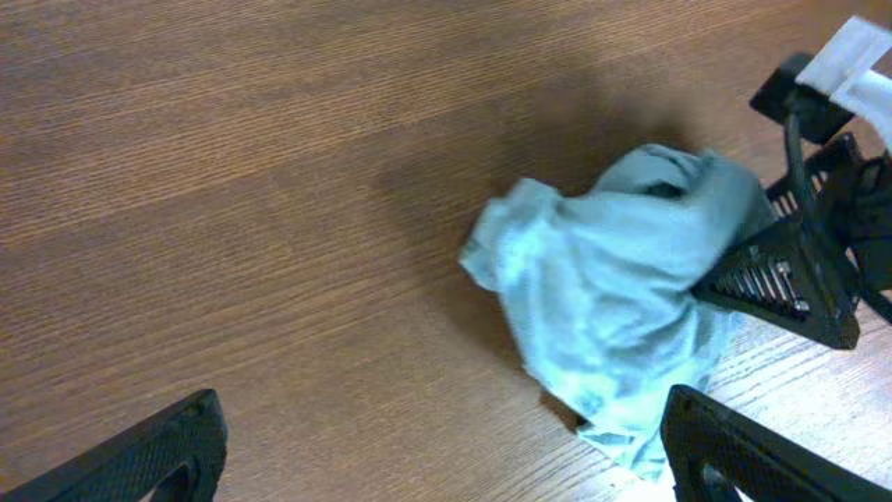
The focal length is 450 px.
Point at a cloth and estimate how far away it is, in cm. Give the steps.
Position in the image: (593, 260)
Edges: (547, 387), (676, 151)
Size in the image = sqrt((676 - 547)^2 + (387 - 151)^2) = 269 px
Real size ≈ 16.1 cm
Depth = focal length * real size / size in the image = 450 * 16.1 / 269 = 26.9 cm
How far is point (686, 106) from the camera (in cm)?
33.5
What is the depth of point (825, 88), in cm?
21.2
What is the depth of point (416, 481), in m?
0.276
